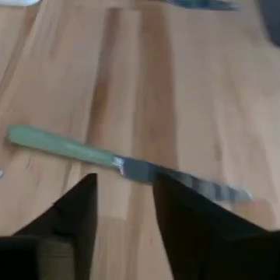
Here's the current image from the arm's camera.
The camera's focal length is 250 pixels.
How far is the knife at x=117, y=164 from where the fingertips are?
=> 115 mm
